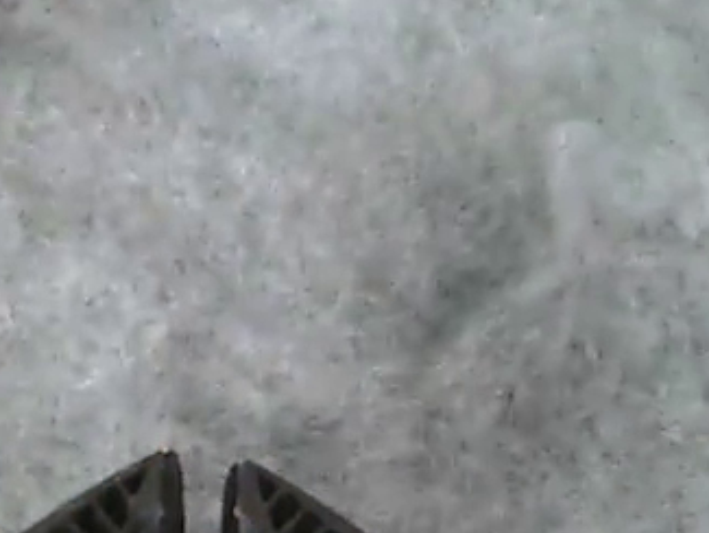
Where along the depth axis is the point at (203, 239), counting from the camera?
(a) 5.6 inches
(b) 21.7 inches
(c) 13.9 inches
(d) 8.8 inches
(a)
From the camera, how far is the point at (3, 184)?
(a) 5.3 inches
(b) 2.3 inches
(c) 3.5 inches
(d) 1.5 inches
(a)
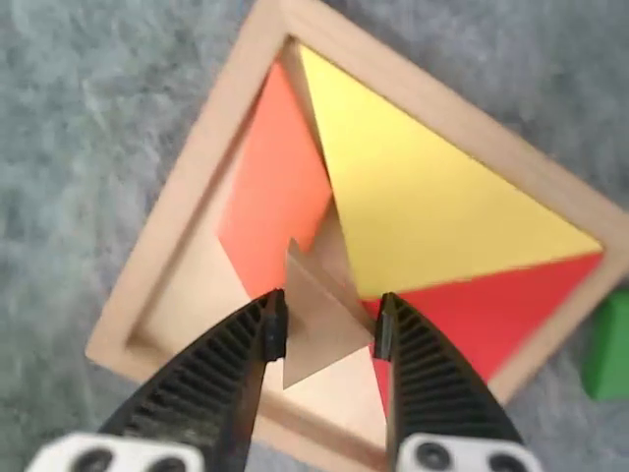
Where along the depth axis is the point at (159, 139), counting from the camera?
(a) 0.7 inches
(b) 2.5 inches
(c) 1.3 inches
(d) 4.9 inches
(d)
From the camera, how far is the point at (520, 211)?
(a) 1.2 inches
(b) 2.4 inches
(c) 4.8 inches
(c)
